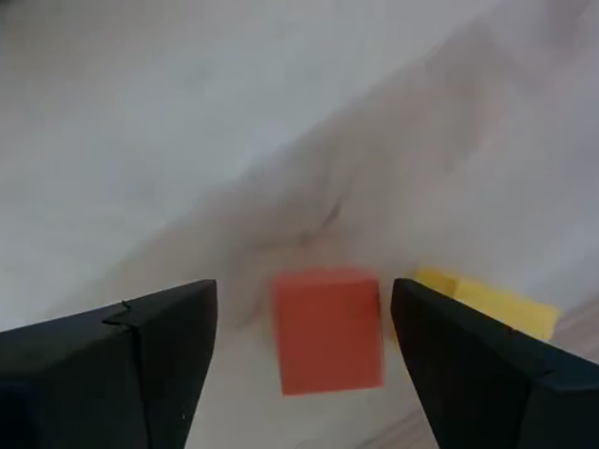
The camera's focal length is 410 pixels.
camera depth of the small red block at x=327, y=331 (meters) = 0.111
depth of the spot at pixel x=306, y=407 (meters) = 0.141
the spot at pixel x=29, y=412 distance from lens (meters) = 0.034
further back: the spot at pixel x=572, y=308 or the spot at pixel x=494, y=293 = spot at pixel x=572, y=308
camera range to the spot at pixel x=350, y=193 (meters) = 0.142
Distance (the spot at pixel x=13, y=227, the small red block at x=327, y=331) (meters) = 0.112
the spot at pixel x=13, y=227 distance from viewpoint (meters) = 0.131
